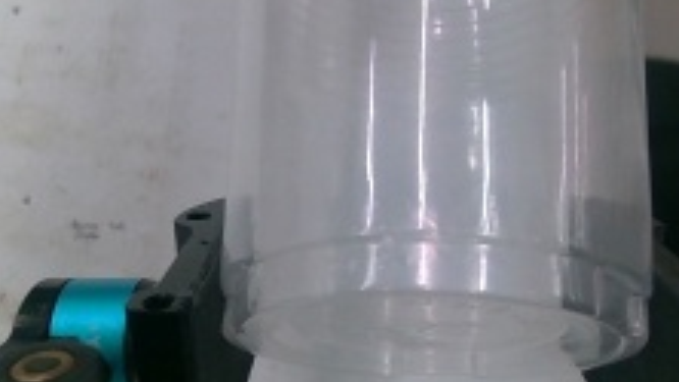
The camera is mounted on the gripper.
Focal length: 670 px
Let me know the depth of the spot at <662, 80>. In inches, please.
16.3 in
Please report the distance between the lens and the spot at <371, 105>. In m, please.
0.076 m
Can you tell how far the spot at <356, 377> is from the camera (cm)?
19.6 cm
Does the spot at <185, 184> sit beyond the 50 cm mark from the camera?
No
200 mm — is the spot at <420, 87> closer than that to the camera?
Yes
